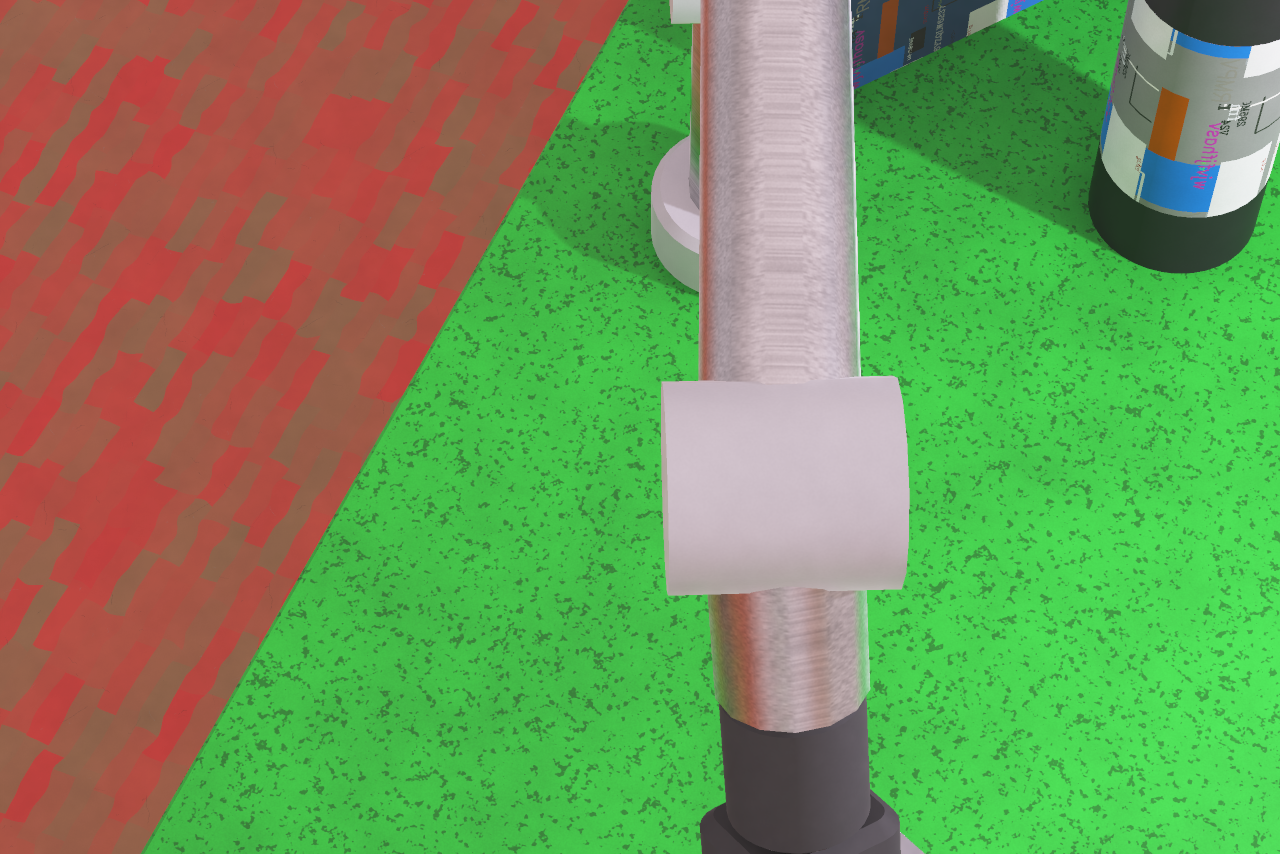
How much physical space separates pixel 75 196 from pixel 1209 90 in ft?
4.733

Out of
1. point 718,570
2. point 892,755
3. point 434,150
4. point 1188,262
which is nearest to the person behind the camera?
point 718,570

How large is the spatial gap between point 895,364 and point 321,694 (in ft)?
0.954

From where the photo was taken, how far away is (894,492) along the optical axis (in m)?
0.764

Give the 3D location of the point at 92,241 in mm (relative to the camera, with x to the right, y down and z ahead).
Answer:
(-461, -156, 2392)

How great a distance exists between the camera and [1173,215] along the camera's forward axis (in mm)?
1236

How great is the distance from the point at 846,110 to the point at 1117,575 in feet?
1.296

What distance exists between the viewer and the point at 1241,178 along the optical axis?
47.99 inches

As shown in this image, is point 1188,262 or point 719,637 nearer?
point 719,637

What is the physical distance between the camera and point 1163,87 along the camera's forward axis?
117.8cm

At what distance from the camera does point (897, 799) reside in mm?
1121

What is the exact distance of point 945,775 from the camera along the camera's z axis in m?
1.127

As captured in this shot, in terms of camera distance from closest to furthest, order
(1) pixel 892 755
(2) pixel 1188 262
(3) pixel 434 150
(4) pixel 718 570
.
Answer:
1. (4) pixel 718 570
2. (1) pixel 892 755
3. (2) pixel 1188 262
4. (3) pixel 434 150

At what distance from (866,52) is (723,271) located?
0.523 metres

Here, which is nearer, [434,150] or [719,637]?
[719,637]

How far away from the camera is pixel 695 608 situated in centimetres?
117.0

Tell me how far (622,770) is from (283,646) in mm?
150

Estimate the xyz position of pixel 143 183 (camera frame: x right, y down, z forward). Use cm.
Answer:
(-42.4, -20.8, 242.7)

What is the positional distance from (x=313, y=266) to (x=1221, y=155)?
1.286 m

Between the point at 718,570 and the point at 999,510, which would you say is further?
the point at 999,510

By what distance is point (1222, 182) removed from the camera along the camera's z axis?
1217mm

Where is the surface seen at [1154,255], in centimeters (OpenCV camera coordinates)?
(22.8, -7.6, 126.1)

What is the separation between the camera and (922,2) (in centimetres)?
130.5
